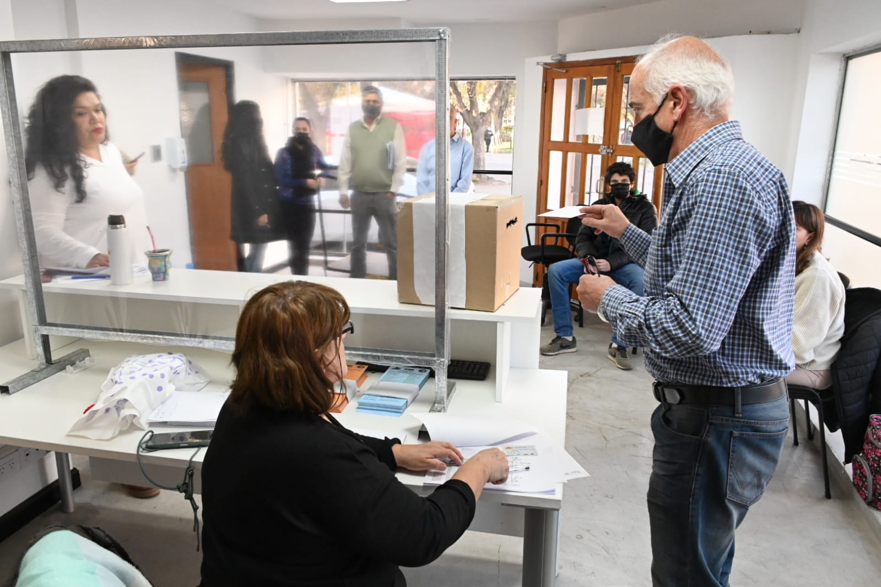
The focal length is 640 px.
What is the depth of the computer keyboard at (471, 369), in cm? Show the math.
Edge pixels: (447, 368), (489, 371)
Real size across the line of sight ≈ 13.6 cm
Size in pixels = √((489 - 447)² + (371 - 368)²) = 42 px
Depth = focal length · real size / size in pixels = 640 · 13.6 / 42 = 207.2 cm
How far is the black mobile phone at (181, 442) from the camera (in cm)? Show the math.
Edge pixels: (144, 443), (211, 438)
Real size across the line of sight ≈ 17.3 cm
Size in pixels = √((211 - 144)² + (443 - 438)²) = 67 px
Depth = focal length · real size / size in pixels = 640 · 17.3 / 67 = 165.3 cm
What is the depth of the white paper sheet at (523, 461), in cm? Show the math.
Edge pixels: (428, 471), (561, 481)
Real size across the line of sight ≈ 30.8 cm
Size in pixels = √((561 - 428)² + (481 - 471)²) = 133 px
Depth = focal length · real size / size in pixels = 640 · 30.8 / 133 = 148.2 cm
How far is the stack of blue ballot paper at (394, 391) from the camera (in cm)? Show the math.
Edge pixels: (358, 409), (430, 370)
Real size across the line of sight ≈ 24.8 cm
Size in pixels = √((430 - 358)² + (409 - 370)²) = 82 px
Depth = focal length · real size / size in pixels = 640 · 24.8 / 82 = 193.6 cm
